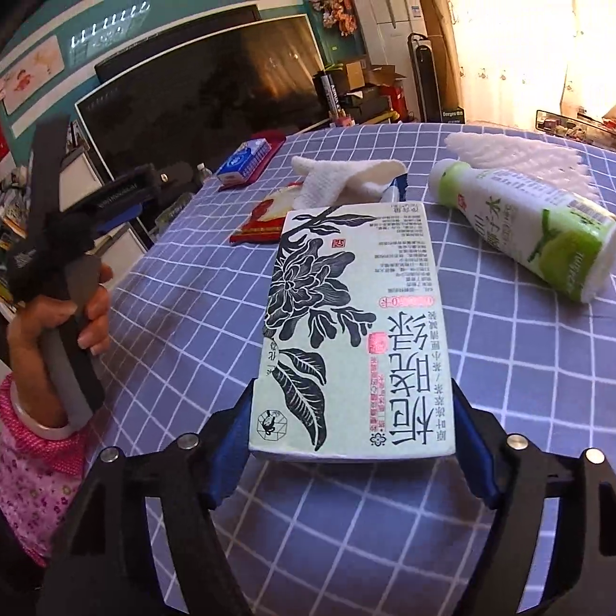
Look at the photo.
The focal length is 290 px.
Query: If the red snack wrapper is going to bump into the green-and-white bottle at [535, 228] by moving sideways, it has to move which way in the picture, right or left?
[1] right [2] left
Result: [1]
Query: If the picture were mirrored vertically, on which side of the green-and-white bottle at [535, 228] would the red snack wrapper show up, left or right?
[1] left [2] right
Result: [1]
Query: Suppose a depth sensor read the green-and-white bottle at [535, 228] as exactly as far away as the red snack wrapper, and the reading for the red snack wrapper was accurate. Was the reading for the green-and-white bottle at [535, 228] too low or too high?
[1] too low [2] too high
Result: [2]
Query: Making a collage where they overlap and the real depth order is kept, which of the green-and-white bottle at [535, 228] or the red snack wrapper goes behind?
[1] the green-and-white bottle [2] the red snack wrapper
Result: [2]
